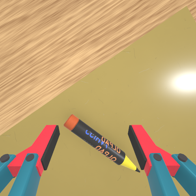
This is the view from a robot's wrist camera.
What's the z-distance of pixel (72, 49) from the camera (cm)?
Roughly 11.6 cm
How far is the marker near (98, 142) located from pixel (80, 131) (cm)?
Roughly 2.2 cm
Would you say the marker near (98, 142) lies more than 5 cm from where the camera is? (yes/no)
Yes
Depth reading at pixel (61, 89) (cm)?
Roughly 11.8 cm
